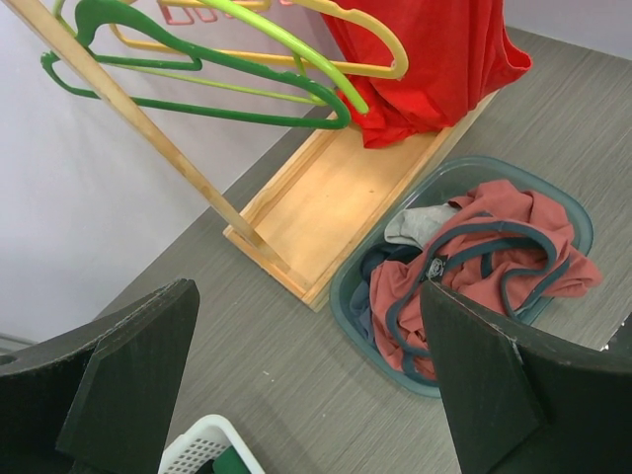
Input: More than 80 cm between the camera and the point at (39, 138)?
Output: no
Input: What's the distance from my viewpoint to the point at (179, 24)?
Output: 60.0 cm
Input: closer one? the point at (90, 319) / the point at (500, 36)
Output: the point at (500, 36)
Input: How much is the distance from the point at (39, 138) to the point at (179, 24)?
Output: 27.1 cm
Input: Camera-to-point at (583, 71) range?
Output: 72.4 cm
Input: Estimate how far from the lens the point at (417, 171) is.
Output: 67.3 cm
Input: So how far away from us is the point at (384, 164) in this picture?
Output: 75.6 cm
